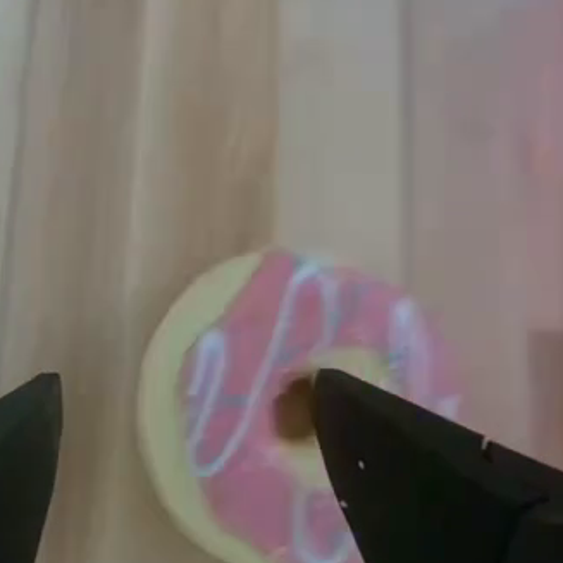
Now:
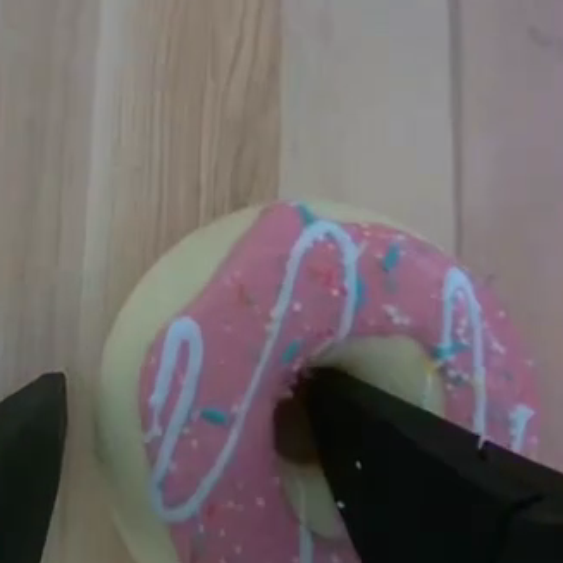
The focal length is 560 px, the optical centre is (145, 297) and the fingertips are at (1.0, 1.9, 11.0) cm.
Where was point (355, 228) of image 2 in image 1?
[331, 271]
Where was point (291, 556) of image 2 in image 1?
[287, 504]
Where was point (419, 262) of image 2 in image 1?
[375, 297]
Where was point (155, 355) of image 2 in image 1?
[192, 357]
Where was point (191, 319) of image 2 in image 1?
[218, 332]
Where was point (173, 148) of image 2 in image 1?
[193, 200]
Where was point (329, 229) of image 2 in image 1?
[313, 271]
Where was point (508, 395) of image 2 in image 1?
[440, 392]
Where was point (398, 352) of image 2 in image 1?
[361, 359]
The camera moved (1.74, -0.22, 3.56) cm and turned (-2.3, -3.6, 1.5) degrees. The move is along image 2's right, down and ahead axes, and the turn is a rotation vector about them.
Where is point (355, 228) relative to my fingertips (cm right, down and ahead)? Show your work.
In image 1: (331, 271)
Lens distortion: small, but there's too little parallax to triangulate reliably
Depth ≈ 10.0 cm
Right of the camera = (x − centre x) × depth / focal length = (355 − 145) × 10.0 / 560 = 3.8 cm
Down from the camera = (y − centre y) × depth / focal length = (228 − 297) × 10.0 / 560 = -1.2 cm
From the fingertips = (right, down, depth) − fingertips = (3.8, -1.2, 10.0) − (1.0, 1.9, 11.0) = (2.8, -3.1, -1.0) cm
Between the fingers? no
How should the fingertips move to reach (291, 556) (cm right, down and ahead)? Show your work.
In image 1: (287, 504)
Lens distortion: small
Without the rotation = (287, 504) rotated by (2.3, 3.6, -1.5) degrees = (328, 478)
Disparity in y = 478 − 556 = -78 px
Pixels from centre = 478 − 297 = 181 px
Depth = (focal length × move down − pixels from centre × move ahead) / disparity = (560 × (-0.22) − 181 × 3.56) / (-78) = (-123.2 − 644.36) / (-78) = -767.56 / (-78) = 9.8 cm
Right of the camera = (x − centre x) × depth / focal length = (291 − 145) × 9.8 / 560 = 2.6 cm
Down from the camera = (y − centre y) × depth / focal length = (556 − 297) × 9.8 / 560 = 4.5 cm
From the fingertips = (right, down, depth) − fingertips = (2.6, 4.5, 9.8) − (1.0, 1.9, 11.0) = (1.6, 2.6, -1.2) cm
Between the fingers? no
